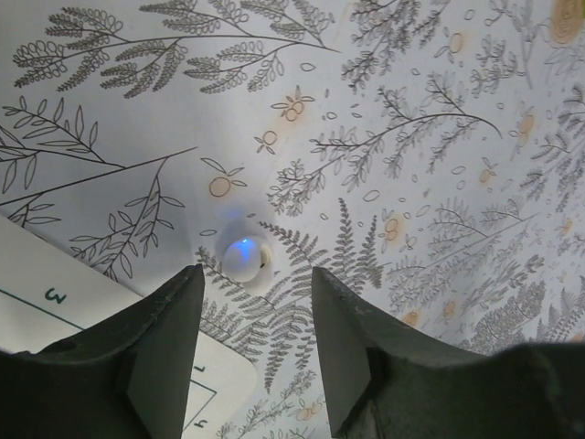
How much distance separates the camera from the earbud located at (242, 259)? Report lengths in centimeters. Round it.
Approximately 17 cm.
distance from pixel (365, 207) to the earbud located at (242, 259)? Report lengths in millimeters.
Approximately 70 mm.
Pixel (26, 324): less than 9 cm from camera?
No.
